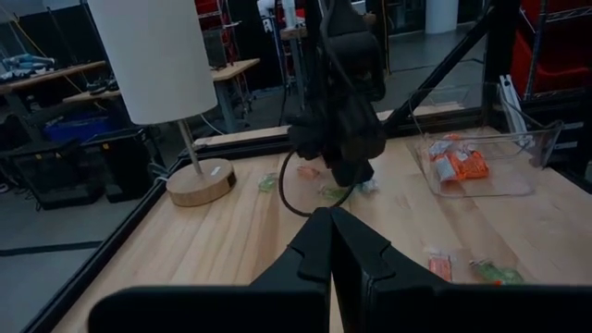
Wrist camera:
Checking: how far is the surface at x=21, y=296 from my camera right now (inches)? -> Around 64 in.
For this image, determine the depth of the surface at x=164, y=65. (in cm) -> 46 cm or so.
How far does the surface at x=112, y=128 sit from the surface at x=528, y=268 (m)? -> ~3.24 m
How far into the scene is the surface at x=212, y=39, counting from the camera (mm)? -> 3026 mm.
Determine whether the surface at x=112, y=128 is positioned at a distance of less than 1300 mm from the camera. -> no
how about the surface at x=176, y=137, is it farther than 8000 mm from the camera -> no
